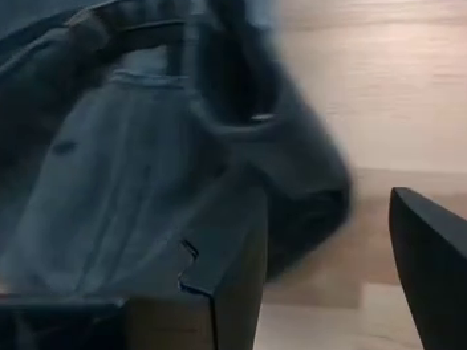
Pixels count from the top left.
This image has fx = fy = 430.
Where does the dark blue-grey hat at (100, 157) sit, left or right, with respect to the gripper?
Should be left.
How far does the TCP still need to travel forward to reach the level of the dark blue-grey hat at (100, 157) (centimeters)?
Still 7.9 cm.
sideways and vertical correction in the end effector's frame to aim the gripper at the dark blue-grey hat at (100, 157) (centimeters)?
It's 9.4 cm left and 2.0 cm down.
